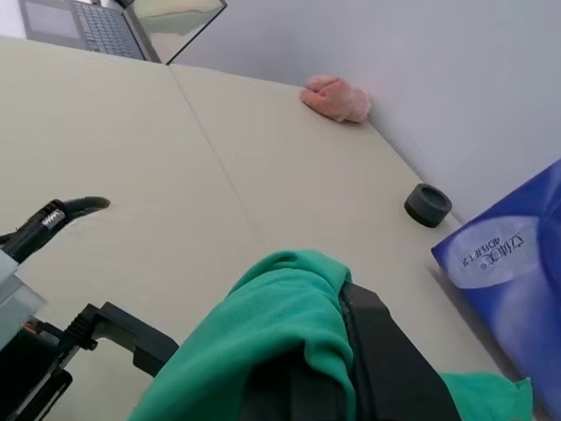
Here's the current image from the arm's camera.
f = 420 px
Q1. narrower than 100mm, the cloth at column 329, row 95? Write 1 for yes and 0 for no.
A1. 1

Q2. what length is the cloth at column 329, row 95
Measure in mm. Just the number.
A2. 129

